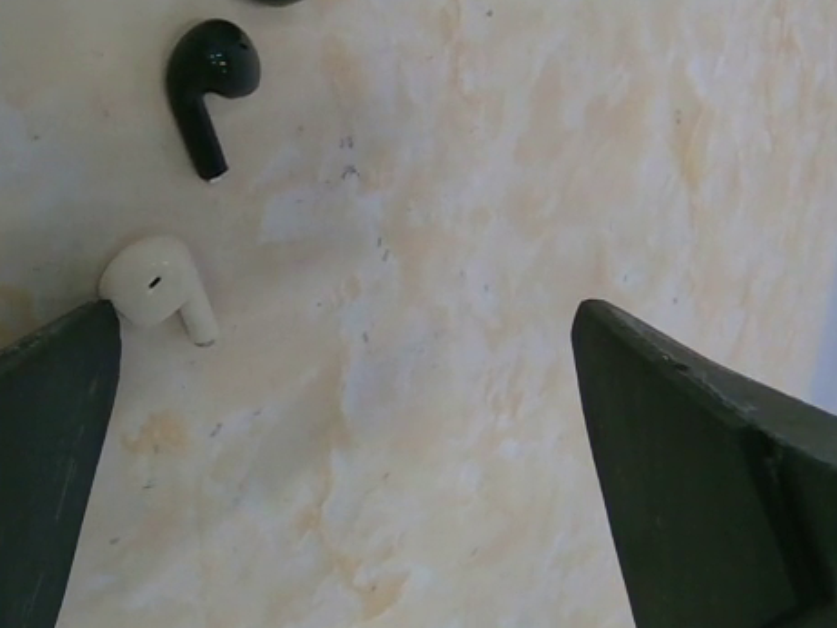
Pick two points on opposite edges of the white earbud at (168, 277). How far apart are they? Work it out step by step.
Real size: about 1.7 cm
Edges: (154, 323), (179, 242)
Size in pixels = sqrt((179 - 154)^2 + (323 - 242)^2) = 85 px
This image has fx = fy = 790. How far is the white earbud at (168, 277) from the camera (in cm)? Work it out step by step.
Distance from the camera = focal length * real size / size in pixels = 790 * 1.7 / 85 = 15.8 cm
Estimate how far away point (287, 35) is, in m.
0.167
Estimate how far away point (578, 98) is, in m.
0.252
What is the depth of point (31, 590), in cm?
10.7
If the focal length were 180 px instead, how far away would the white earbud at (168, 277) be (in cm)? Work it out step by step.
Distance from the camera = focal length * real size / size in pixels = 180 * 1.7 / 85 = 3.6 cm
